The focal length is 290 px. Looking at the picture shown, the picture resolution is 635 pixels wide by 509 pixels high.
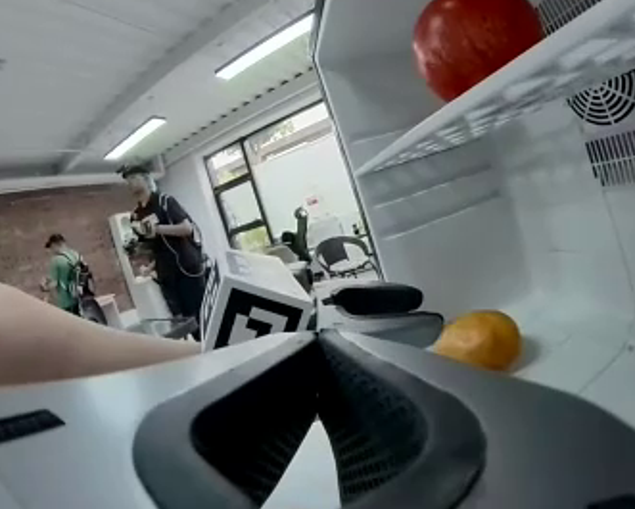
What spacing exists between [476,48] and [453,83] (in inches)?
0.91

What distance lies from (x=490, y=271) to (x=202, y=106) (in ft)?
13.097

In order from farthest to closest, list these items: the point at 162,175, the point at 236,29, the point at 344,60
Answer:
1. the point at 162,175
2. the point at 236,29
3. the point at 344,60

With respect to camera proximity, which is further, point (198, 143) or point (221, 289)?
point (198, 143)

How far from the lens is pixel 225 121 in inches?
145.27

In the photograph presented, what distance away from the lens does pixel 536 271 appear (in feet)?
1.136

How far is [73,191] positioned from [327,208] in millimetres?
3715

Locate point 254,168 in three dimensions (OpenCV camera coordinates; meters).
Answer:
(-0.892, -1.181, 3.851)

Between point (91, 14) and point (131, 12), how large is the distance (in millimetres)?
310

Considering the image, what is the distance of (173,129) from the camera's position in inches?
145.94

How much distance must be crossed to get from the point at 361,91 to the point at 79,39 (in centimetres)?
269.9

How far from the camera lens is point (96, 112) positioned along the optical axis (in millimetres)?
2612

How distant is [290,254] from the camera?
2.999 meters

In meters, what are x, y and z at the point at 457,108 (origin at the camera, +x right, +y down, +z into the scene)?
(0.066, -0.066, 0.116)

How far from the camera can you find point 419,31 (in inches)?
5.09

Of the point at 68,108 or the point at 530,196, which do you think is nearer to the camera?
the point at 530,196

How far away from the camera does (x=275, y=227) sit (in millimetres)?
4046

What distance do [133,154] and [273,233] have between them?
2.565m

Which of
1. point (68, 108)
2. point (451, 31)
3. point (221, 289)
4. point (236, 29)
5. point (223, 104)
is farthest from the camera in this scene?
point (223, 104)

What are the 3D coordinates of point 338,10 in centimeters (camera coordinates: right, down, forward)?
(2.0, -22.3, 20.7)

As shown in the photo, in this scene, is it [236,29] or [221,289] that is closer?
[221,289]

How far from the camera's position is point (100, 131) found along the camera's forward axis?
2.730 metres

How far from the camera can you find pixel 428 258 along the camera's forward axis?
347 mm
